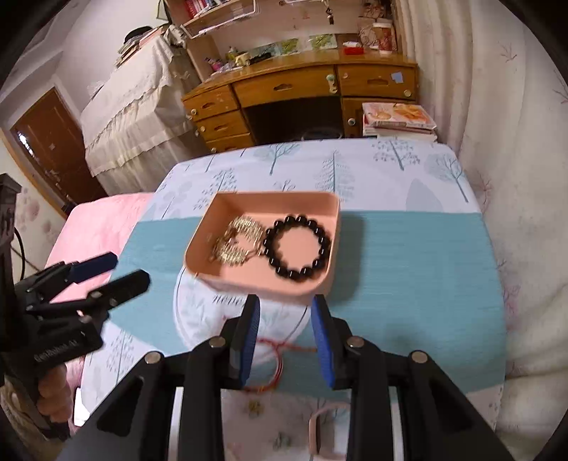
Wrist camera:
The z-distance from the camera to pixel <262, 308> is 24.1 centimetres.
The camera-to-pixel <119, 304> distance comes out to 11.1 centimetres.
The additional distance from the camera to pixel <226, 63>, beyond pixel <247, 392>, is 83.7 centimetres.
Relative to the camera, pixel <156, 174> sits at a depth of 136.3 centimetres.
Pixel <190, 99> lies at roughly 91.3 centimetres from the camera.
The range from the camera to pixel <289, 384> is 18.6 centimetres.
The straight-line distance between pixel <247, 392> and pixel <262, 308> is 10.0 centimetres.
